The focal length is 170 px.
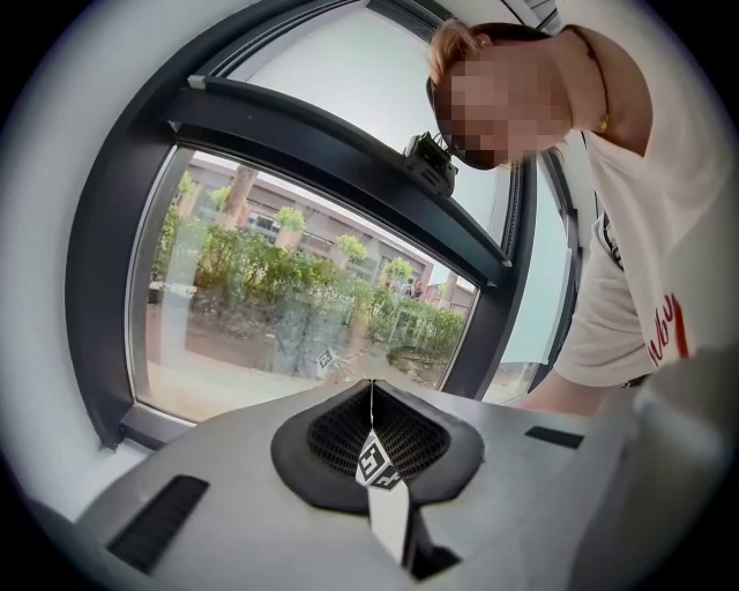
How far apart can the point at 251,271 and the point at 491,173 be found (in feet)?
2.56

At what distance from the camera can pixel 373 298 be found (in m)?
0.40

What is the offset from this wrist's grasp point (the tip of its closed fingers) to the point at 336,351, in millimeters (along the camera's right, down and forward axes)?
(-88, 94, 282)

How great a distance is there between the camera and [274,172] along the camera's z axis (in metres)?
0.26

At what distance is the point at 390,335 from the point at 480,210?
1.542 feet

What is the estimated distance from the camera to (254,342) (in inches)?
12.62

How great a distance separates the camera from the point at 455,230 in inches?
13.66

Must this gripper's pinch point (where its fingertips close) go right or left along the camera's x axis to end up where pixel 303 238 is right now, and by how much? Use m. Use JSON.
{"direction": "left", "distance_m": 0.140}

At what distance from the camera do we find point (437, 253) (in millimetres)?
412

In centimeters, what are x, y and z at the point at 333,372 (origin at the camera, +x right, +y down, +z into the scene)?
(-9.2, 20.4, 39.8)

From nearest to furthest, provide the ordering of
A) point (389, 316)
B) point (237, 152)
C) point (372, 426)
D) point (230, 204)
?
point (372, 426) → point (237, 152) → point (230, 204) → point (389, 316)

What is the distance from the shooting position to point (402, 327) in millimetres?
450

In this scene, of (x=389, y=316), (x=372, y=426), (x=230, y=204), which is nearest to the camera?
(x=372, y=426)

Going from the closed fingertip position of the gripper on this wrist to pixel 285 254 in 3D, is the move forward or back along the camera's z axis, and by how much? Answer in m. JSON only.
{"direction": "forward", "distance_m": 0.207}

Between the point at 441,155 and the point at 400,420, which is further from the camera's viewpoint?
the point at 441,155

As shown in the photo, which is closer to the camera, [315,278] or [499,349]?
[315,278]

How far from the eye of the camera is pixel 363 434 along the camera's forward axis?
9.2 centimetres

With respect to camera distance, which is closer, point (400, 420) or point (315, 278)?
point (400, 420)

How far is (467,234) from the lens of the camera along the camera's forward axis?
363 mm

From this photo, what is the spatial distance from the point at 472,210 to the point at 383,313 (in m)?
0.40

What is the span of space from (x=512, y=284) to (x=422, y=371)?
38.4cm

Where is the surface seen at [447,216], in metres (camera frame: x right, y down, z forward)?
(0.158, -0.150, 0.332)

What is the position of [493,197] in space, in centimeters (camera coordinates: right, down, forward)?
(43.0, -31.8, 50.1)

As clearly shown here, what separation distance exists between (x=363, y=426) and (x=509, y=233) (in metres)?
0.63

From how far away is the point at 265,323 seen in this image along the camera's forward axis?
12.71 inches

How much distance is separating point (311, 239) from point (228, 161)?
0.753 feet

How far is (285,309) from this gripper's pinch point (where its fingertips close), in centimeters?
28.9
